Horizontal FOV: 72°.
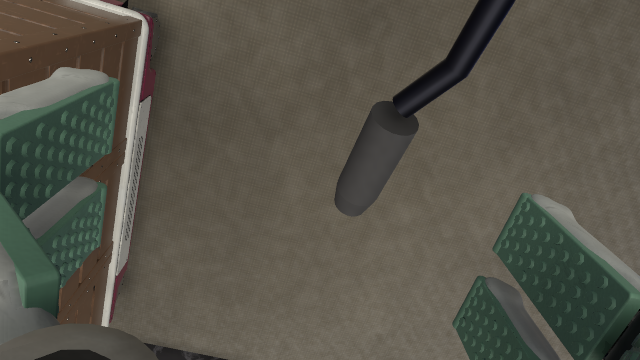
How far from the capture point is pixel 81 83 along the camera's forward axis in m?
0.10

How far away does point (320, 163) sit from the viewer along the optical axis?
1.08 metres

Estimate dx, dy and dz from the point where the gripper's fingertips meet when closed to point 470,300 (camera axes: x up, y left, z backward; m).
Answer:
(-0.027, -0.050, -0.009)

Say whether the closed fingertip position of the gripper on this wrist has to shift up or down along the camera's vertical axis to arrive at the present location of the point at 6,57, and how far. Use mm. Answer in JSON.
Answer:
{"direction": "up", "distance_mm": 132}

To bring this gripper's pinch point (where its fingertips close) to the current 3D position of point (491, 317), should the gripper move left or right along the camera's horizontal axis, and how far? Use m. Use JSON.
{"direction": "right", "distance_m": 0.052}

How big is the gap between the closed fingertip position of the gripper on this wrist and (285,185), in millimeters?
981

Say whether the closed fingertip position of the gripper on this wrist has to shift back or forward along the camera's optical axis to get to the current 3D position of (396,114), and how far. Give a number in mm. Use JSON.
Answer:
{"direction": "forward", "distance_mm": 185}

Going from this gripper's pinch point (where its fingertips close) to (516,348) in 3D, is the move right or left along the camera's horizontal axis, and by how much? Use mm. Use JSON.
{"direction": "right", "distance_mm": 54}

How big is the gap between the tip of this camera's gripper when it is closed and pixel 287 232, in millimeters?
1045

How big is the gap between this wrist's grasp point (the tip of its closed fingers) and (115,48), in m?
0.70

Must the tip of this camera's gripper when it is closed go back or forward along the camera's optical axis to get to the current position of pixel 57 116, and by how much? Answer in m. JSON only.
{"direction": "back", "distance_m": 0.044}

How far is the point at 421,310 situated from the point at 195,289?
2.121ft

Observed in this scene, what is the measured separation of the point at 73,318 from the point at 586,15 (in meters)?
1.22

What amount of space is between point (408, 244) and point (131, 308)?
79.8 centimetres

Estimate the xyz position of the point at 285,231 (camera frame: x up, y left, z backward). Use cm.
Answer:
(-13.5, 9.1, -116.1)

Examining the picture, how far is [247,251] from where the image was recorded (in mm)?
1184

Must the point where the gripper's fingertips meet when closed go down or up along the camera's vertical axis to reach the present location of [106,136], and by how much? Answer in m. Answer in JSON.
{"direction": "up", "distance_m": 0.022}

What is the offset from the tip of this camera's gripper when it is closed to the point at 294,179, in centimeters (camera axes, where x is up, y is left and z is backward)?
(1.2, 6.0, -97.2)

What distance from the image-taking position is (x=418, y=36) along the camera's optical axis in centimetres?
96.6

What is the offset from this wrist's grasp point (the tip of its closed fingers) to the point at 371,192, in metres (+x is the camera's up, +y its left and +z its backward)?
(0.001, -0.043, -0.216)
